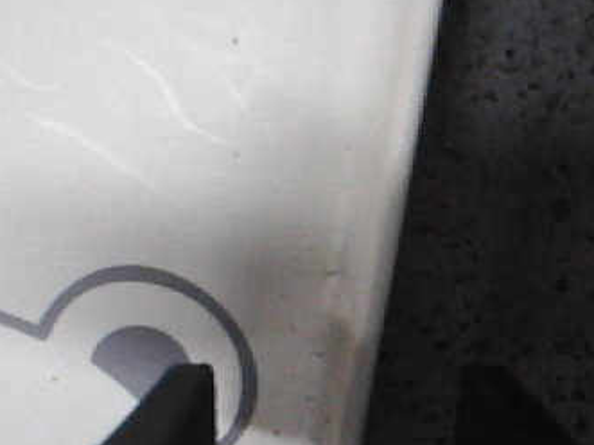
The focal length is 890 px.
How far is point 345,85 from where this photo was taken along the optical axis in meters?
0.12

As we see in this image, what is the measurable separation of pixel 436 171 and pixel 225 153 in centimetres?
3.1

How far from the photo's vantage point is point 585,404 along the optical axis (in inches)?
5.19

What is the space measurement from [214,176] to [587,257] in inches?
2.19

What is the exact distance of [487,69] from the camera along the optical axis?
0.395ft

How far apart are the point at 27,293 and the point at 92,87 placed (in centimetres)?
3.7

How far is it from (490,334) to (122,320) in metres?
0.06

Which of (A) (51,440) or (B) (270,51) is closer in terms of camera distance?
(B) (270,51)

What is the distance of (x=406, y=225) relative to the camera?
5.08 inches

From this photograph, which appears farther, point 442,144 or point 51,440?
point 51,440

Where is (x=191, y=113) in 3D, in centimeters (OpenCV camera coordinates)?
(-1.6, -1.6, 13.1)

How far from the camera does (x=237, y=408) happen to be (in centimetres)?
14.3

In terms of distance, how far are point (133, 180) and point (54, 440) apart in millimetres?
49

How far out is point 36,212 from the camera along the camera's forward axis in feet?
0.47

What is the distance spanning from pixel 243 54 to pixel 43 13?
1.19 inches

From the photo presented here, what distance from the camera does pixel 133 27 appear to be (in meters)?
0.13

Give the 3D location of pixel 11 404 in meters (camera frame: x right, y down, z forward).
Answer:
(-0.048, 0.031, 0.153)

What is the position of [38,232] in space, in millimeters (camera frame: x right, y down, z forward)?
(-41, 1, 143)

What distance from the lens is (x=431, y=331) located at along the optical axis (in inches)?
5.25

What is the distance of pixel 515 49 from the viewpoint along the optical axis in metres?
0.12
